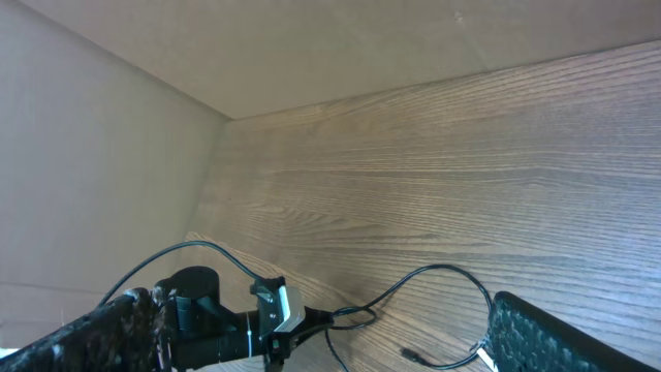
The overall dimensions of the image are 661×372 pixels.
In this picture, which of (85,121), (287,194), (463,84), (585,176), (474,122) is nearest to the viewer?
(585,176)

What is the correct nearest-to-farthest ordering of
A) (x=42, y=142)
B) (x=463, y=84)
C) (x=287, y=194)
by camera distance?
(x=463, y=84), (x=287, y=194), (x=42, y=142)

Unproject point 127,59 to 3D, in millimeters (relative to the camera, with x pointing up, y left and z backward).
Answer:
(322, 517, -858)

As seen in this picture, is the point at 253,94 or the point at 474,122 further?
the point at 253,94

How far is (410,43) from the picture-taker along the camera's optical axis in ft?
1.628

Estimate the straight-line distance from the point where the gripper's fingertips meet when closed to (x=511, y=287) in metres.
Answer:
0.375

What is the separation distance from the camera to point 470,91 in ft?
1.685

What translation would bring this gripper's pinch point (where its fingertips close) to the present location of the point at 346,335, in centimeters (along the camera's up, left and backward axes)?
(-20.3, -3.0, -43.1)

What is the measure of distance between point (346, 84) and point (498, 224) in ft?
1.280

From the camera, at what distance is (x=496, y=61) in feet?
1.563

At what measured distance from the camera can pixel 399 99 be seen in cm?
61.2

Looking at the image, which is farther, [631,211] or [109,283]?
[109,283]

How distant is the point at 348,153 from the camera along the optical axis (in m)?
0.659

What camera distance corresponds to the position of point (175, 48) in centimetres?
72.1

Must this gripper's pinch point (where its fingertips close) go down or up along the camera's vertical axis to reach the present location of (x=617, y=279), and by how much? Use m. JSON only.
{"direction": "down", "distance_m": 0.059}

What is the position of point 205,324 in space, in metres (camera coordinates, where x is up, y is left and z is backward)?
(-0.160, 0.140, -0.379)

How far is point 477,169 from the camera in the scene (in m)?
0.465

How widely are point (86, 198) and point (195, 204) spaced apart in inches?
11.69

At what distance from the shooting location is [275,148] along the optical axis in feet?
2.809

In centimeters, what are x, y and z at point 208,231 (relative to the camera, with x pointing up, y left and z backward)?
(-13.8, 34.4, -96.3)

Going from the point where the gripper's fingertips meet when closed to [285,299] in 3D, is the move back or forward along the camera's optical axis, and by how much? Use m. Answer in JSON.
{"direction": "forward", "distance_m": 0.292}

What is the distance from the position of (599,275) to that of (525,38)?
29.2 centimetres

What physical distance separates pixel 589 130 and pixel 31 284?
1.179 meters

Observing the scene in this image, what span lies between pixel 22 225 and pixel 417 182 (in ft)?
3.091

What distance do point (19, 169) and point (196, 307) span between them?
30.12 inches

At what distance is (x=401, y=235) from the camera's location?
51.6 cm

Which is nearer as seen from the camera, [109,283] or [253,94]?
[253,94]
